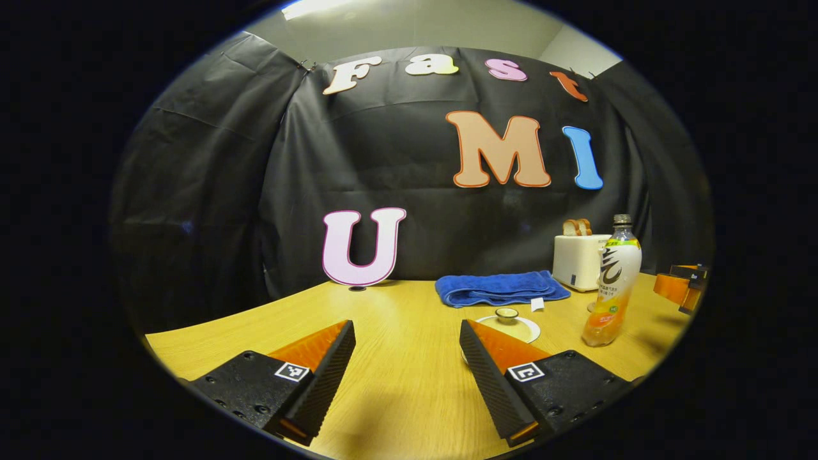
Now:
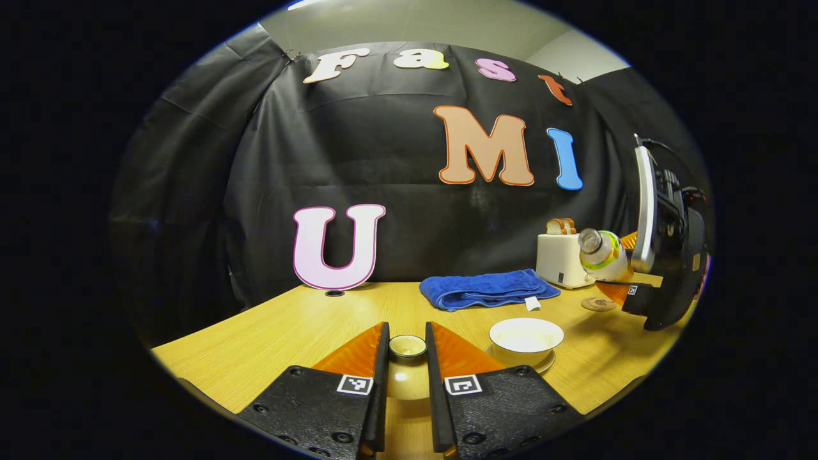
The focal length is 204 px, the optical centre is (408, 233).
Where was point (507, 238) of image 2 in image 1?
[524, 239]
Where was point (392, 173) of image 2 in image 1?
[412, 178]
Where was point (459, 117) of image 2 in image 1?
[471, 122]
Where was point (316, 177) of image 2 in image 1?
[342, 183]
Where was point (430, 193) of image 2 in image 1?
[447, 197]
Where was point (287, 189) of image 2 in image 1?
[317, 195]
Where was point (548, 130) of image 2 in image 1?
[564, 129]
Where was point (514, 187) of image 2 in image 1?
[530, 188]
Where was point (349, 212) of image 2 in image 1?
[373, 215]
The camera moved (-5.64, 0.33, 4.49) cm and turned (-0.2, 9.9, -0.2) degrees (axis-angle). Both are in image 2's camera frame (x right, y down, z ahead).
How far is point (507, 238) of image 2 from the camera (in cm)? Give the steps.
Match in image 1: (524, 239)
Lens distortion: too large to triangulate
Depth ≈ 69.0 cm
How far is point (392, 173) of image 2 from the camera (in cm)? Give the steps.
Match in image 1: (412, 178)
Lens distortion: too large to triangulate
Depth ≈ 66.8 cm
